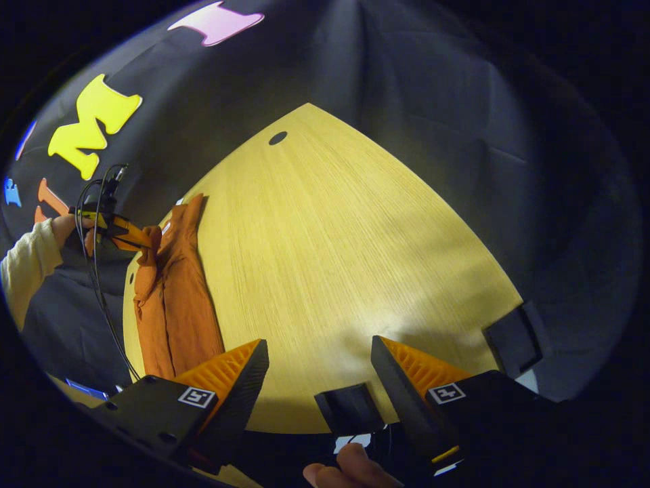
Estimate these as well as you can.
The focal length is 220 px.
**Question:** Now determine: the point at (353, 118) or the point at (416, 234), which is farther from the camera?
**Answer:** Seen from the camera, of the point at (353, 118) and the point at (416, 234) the further one is the point at (353, 118).

**Question:** Depth estimate for the point at (307, 157), please. Measure in m.
**Answer:** The estimated depth of the point at (307, 157) from the camera is 0.380m.

**Question:** I'd like to know the distance between the point at (416, 234) and the point at (407, 341). Measure in m.
**Answer:** Measured point to point, the point at (416, 234) and the point at (407, 341) are 0.124m apart.

**Question:** Estimate how far from the lens the point at (407, 341) is. Measure in m.
**Answer:** In this image, the depth of the point at (407, 341) is roughly 0.171m.

**Question:** Where along the depth axis is the point at (209, 133), counting from the camera in m?
**Answer:** The estimated depth of the point at (209, 133) from the camera is 0.491m.

**Question:** What's the distance from my viewpoint to the point at (233, 171) in m?
**Answer:** The distance between the lens and the point at (233, 171) is 0.520m.

